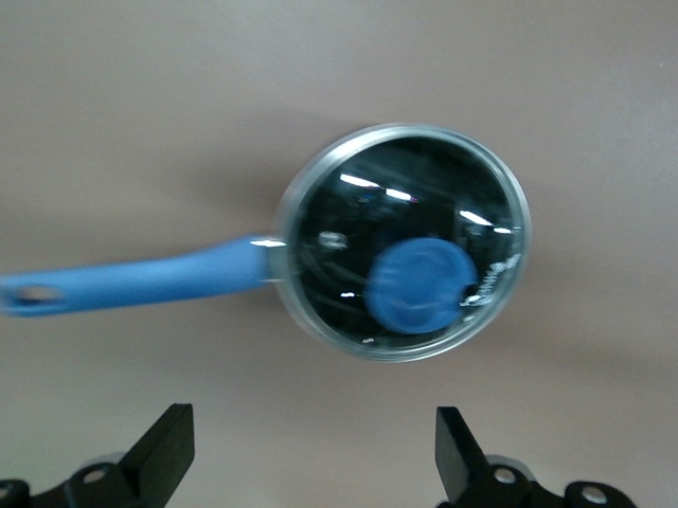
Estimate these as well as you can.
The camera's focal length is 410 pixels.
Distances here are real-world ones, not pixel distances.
Give me the direct distance from the point at <304, 183> to the point at <145, 364>.
Answer:
10.2 inches
Say the depth of the point at <180, 399>.
Answer:
16.1 inches
What's the camera's distance to the point at <354, 292>?
Answer:
11.3 inches
What is the direct line distance between the point at <354, 292> and the point at <180, 399>?
Answer:
9.4 inches
How far would I have to move to get from the point at <189, 303> to the point at <166, 347> in a straight line?
Answer:
2.1 inches
